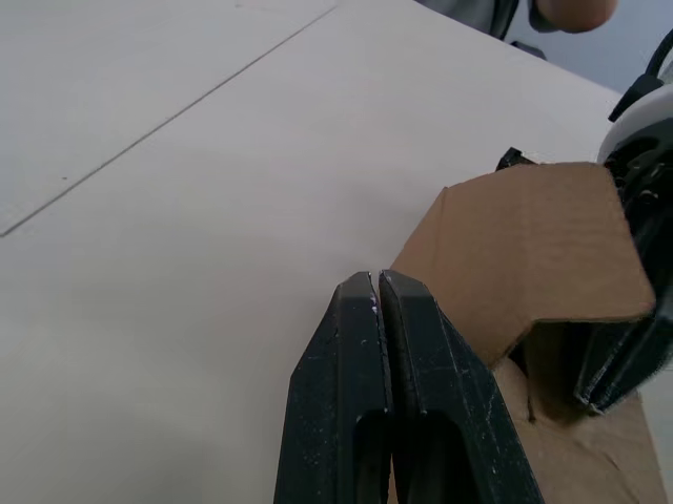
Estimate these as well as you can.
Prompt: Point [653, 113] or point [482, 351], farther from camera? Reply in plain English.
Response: Point [653, 113].

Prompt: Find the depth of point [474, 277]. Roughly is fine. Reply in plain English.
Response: It's 10 centimetres away.

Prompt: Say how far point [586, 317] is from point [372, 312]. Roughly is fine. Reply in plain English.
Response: Around 4 centimetres, point to point.

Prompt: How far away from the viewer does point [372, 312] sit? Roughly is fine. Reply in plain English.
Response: Estimated at 7 centimetres.

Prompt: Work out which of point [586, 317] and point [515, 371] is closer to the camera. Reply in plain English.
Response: Point [586, 317], I think.

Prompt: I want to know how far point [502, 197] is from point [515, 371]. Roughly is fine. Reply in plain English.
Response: Somewhere around 5 centimetres.

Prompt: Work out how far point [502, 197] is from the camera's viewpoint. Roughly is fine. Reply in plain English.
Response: I'd say 11 centimetres.

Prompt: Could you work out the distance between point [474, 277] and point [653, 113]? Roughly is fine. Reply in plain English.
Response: My estimate is 10 centimetres.

